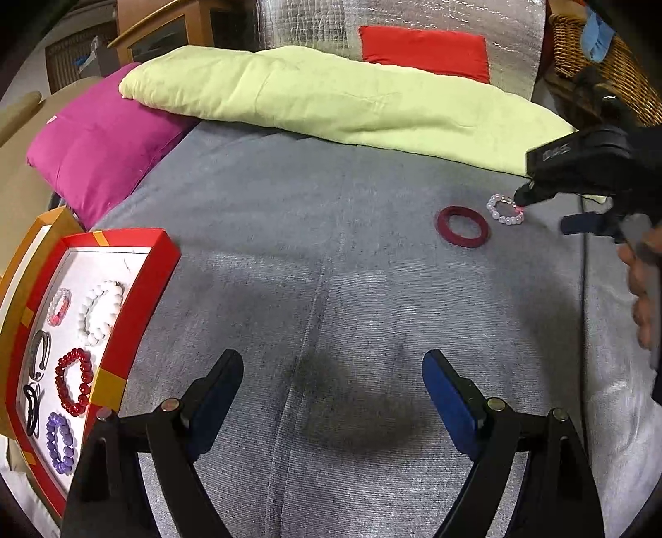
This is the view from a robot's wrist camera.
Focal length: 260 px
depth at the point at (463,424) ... 6.8 cm.
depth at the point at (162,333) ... 14.9 cm.
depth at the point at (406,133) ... 27.8 cm.
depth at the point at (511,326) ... 14.2 cm.
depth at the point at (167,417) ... 6.1 cm.
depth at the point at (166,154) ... 32.0 cm.
